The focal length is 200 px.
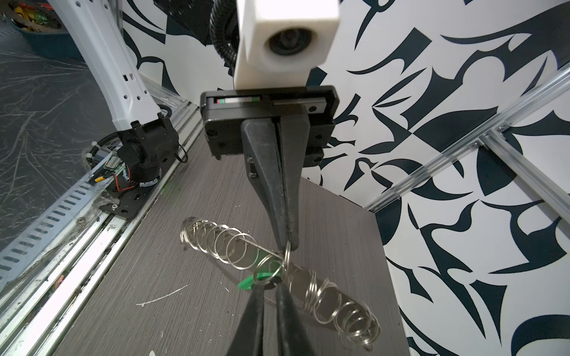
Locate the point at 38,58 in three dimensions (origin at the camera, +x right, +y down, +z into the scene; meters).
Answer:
(-0.569, -0.280, 0.486)

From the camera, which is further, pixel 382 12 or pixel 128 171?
pixel 382 12

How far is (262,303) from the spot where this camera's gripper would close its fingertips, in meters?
0.010

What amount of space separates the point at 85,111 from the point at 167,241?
356 mm

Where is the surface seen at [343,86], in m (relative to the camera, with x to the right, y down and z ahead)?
(0.203, -0.249, 0.566)

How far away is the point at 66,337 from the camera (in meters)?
0.270

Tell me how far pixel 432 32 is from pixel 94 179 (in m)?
0.786

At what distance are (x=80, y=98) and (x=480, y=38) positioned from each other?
3.102 feet

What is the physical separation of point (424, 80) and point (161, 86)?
768 millimetres

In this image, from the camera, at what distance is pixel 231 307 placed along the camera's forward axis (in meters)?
0.382

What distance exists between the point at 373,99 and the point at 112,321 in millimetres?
734

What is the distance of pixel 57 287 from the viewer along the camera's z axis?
0.956 ft

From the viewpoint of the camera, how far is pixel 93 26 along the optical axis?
276 millimetres

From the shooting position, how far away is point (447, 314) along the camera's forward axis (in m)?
0.506

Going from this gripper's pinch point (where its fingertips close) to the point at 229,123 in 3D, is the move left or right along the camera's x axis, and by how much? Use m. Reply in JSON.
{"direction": "left", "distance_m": 0.028}

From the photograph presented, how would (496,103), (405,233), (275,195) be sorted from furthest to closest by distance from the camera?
(405,233) > (496,103) > (275,195)

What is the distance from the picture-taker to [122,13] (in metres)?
0.524

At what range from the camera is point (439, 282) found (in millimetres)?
548

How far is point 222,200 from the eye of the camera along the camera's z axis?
507 millimetres

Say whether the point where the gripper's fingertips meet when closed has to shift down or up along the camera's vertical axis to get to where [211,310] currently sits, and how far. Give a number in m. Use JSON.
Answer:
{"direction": "down", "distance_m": 0.173}

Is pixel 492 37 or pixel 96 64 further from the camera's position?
pixel 492 37

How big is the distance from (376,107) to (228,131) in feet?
1.930

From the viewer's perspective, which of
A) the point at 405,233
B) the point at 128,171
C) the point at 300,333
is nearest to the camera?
the point at 300,333

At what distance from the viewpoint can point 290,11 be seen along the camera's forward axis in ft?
0.228

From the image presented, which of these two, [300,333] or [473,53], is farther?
[473,53]

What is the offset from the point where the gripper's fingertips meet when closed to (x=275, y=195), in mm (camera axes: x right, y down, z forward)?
(3, -41, 32)

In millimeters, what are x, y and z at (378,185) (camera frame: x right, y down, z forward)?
(417, 20, 786)
